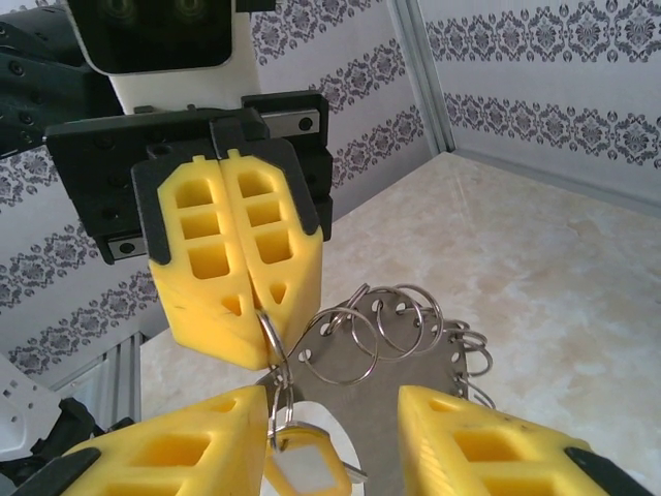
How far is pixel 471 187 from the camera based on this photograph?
702 mm

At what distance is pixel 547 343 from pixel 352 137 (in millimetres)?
531

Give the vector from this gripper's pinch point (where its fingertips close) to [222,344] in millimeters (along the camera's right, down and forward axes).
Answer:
(-31, -10, 20)

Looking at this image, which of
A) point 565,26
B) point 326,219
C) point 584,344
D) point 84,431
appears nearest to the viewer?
point 326,219

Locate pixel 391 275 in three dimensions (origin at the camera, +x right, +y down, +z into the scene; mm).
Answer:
(92, 35, 610)

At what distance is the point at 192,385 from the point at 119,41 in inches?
22.17

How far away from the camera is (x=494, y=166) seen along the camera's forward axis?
722 mm

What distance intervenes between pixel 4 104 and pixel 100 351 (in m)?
0.69

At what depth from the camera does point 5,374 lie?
39.1cm

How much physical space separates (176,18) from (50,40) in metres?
0.12

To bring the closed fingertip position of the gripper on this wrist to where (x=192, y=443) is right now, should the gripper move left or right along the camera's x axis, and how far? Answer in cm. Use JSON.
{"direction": "left", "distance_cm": 2.5}

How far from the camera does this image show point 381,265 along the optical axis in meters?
0.64

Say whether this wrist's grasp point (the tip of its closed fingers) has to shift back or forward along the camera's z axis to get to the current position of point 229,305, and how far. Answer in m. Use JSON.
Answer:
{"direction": "forward", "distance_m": 0.018}

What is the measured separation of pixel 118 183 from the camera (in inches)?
5.77

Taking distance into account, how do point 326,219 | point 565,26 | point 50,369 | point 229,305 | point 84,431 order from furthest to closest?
point 50,369, point 565,26, point 84,431, point 326,219, point 229,305

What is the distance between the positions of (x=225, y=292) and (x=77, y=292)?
0.73 meters

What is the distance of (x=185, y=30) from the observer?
12.5 cm

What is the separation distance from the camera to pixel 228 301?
4.35 inches

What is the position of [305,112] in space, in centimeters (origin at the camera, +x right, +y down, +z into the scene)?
(-1.0, -5.7, 16.6)

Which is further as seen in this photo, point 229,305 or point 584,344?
point 584,344

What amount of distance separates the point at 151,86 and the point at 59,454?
0.46m

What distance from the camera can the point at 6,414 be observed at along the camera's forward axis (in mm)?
388

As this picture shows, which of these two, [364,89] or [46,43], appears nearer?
[46,43]

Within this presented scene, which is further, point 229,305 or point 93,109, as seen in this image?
point 93,109

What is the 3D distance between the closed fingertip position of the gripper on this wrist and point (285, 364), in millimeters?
25

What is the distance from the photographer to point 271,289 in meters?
0.11

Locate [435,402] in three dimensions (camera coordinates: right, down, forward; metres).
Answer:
(0.021, 0.030, 0.081)
